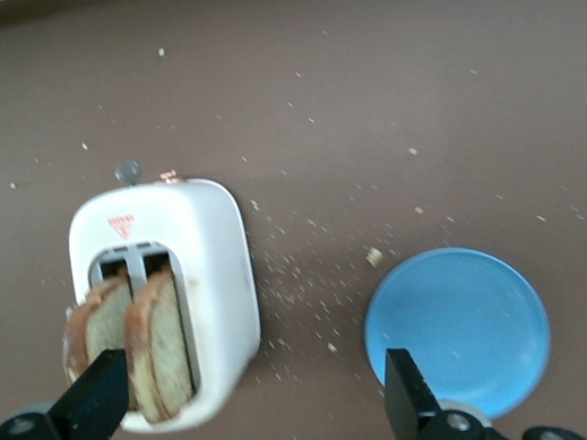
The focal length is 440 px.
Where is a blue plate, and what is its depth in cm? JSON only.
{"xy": [468, 318], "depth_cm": 50.0}
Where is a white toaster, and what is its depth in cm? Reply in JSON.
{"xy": [174, 221], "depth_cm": 38.1}
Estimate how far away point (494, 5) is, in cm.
49.4
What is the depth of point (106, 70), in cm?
55.3
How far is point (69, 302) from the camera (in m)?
0.57
